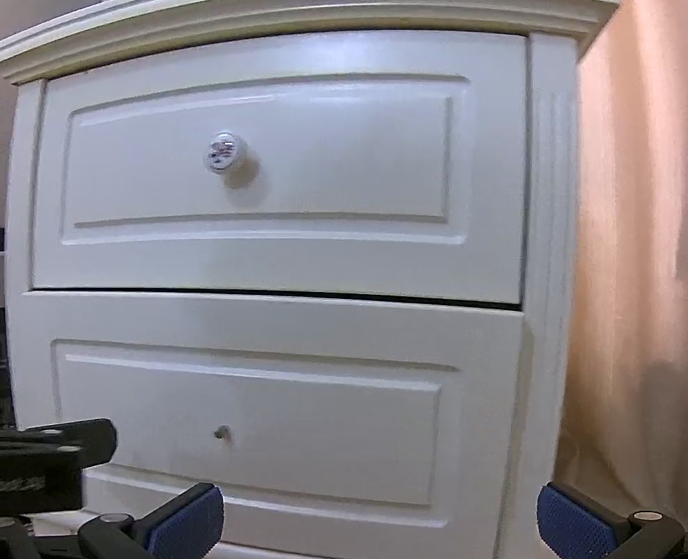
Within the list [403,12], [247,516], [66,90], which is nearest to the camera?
[403,12]

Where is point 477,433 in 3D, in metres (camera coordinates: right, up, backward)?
(0.089, -0.101, -0.324)

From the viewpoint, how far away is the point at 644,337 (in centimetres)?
74.8

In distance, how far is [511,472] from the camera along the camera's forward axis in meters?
0.324

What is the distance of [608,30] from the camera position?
75.0 centimetres

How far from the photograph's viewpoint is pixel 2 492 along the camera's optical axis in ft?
0.421

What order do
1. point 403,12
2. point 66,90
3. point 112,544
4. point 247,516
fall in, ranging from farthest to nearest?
point 66,90, point 247,516, point 403,12, point 112,544

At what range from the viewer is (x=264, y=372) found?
35.0 centimetres

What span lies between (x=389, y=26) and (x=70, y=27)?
0.856ft

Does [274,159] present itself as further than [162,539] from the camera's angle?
Yes

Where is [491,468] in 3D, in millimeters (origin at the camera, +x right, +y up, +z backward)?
(100, -126, -323)

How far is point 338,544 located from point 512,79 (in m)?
0.355

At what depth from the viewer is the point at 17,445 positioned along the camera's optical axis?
14.2 cm

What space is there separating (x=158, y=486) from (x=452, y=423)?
0.774 ft

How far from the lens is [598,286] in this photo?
0.759 metres

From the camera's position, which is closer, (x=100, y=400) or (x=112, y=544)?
(x=112, y=544)

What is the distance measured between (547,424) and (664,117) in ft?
2.280

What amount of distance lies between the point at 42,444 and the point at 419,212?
263mm

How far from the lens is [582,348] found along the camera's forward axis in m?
0.773

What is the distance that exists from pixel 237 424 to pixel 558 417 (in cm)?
22.6

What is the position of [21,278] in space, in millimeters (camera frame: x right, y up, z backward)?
(-290, 13, -401)

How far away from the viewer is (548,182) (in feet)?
1.054

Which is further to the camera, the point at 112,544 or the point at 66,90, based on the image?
the point at 66,90
